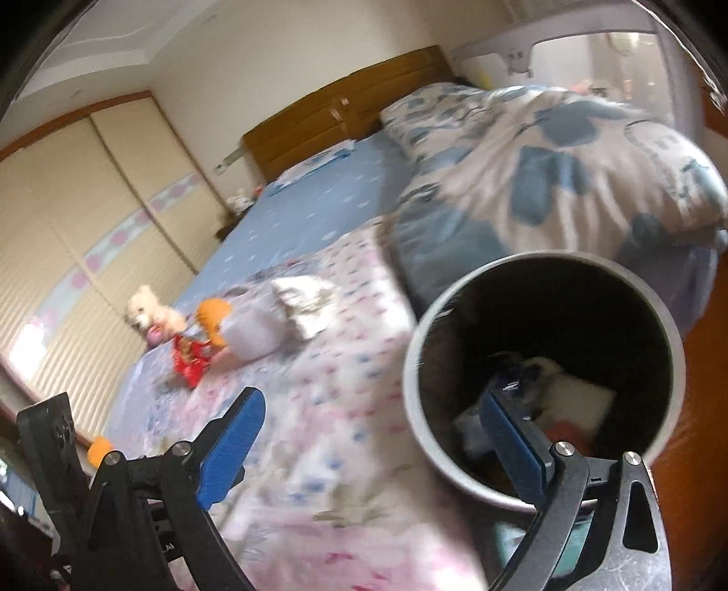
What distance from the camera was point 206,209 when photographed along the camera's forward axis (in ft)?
7.073

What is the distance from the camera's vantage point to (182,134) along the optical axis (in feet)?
5.994

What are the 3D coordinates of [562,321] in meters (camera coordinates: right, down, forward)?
(0.181, 0.008, 0.219)

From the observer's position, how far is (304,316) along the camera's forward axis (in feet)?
0.960

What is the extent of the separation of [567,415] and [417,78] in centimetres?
230.2

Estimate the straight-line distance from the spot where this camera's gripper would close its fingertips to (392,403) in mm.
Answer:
80

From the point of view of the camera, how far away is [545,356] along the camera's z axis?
0.798ft

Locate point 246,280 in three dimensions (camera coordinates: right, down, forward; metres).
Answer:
(-0.353, -0.091, 0.743)

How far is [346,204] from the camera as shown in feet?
2.839

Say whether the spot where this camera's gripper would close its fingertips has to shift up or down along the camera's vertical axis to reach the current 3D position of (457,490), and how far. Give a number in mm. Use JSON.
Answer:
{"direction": "down", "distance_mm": 76}

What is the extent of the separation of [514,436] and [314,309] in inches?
9.81

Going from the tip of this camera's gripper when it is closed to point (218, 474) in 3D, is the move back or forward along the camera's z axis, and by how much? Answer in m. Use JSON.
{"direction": "back", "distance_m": 0.062}

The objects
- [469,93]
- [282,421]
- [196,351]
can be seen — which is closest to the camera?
[282,421]

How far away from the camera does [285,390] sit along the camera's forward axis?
0.265 m

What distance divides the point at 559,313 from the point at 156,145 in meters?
2.883

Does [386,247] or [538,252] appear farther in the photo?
[386,247]

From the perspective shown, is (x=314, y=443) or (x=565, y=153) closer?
(x=314, y=443)

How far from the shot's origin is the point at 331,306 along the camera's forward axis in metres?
0.312

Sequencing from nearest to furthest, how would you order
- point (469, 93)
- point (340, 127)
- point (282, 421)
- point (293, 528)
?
point (293, 528), point (282, 421), point (469, 93), point (340, 127)

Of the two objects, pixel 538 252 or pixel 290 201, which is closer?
pixel 538 252

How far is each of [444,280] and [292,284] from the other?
0.160 m

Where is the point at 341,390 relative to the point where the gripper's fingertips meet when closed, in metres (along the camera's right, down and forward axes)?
(-0.025, 0.030, 0.104)

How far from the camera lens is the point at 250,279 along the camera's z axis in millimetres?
732

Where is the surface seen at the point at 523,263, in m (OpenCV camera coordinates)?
(0.134, -0.042, 0.216)

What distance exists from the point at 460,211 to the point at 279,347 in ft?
0.900

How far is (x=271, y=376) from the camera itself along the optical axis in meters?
0.292

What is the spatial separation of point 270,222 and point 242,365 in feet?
3.395
